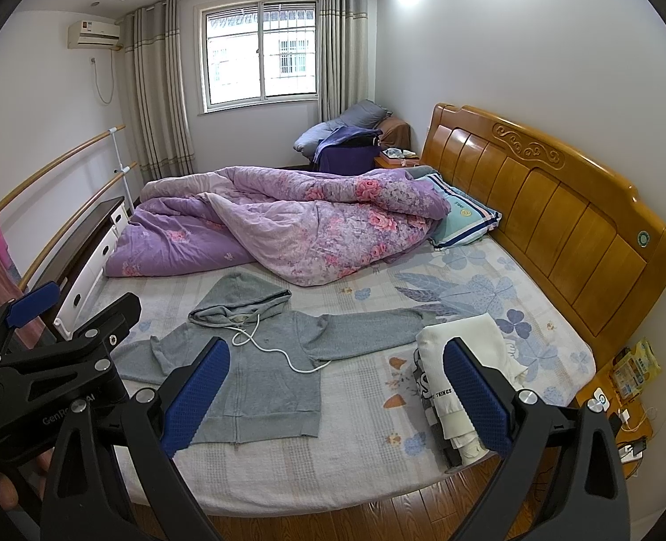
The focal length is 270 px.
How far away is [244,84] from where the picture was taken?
8.718ft

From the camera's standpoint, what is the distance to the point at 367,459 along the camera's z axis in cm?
55.0

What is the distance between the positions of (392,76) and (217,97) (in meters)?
2.107

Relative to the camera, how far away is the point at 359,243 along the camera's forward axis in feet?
3.418

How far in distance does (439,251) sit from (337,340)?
0.666 m

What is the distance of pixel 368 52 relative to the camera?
100.45 inches

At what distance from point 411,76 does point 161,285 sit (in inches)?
100.69

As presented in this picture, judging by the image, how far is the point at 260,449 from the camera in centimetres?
56.0

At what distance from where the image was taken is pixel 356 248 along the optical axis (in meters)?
1.036

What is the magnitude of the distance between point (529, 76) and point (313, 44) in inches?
108.26

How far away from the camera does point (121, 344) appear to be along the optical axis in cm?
75.0

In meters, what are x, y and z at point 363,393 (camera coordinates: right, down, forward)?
(0.085, 0.340, 0.696)

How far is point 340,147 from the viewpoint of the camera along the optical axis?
2.237 metres

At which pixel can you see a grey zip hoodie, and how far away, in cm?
(264, 375), 73.6 cm

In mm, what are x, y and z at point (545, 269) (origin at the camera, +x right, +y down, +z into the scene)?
(920, 0, 920)

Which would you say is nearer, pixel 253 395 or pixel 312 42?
pixel 253 395

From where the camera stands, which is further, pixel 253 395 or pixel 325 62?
pixel 325 62

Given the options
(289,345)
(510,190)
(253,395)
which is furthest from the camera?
(510,190)
